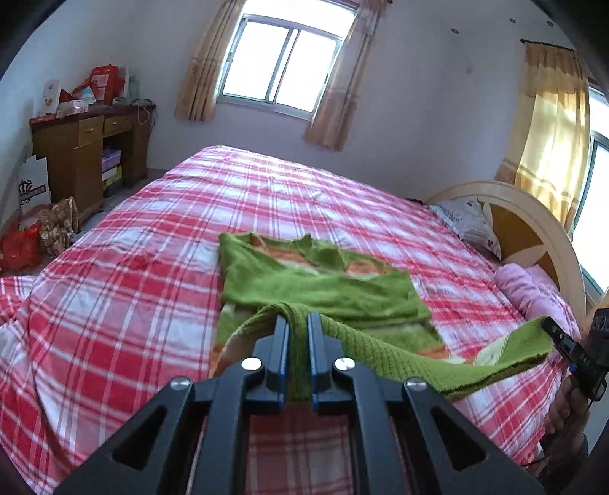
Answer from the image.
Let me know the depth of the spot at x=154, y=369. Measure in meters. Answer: Around 0.190m
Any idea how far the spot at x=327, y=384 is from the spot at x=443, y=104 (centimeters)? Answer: Around 270.7cm
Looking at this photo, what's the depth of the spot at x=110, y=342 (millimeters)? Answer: Around 185mm
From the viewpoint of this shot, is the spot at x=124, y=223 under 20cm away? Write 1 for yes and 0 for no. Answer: 0
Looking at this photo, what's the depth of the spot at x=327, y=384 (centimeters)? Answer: Around 7.1cm
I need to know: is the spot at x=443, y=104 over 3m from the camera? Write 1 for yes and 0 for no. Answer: 0
